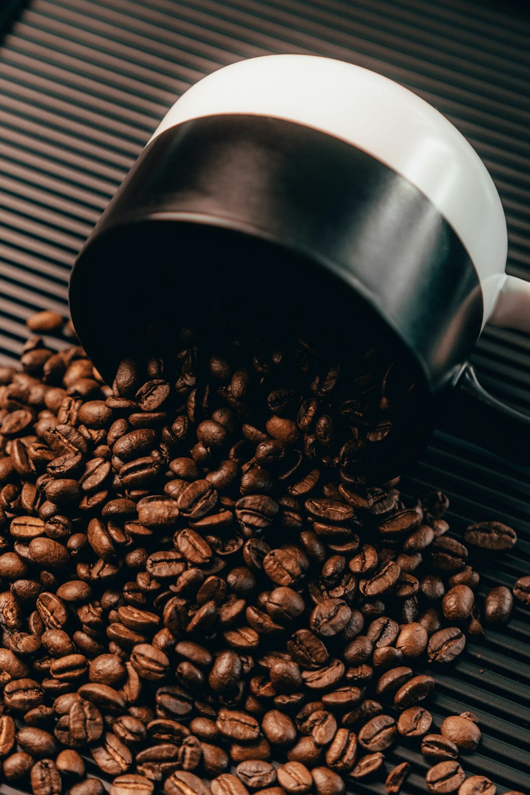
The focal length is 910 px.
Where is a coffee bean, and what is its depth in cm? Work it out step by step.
Position in the image: (491, 536)
Opposite edges: (464, 533), (516, 539)
Size in the image = sqrt((516 - 464)^2 + (539 - 533)^2) = 52 px
Real size: about 1.1 cm
Distance from the camera = focal length * real size / size in the image = 910 * 1.1 / 52 = 19.3 cm
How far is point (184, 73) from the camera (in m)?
0.226
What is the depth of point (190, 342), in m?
0.178
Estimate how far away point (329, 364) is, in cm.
17.0
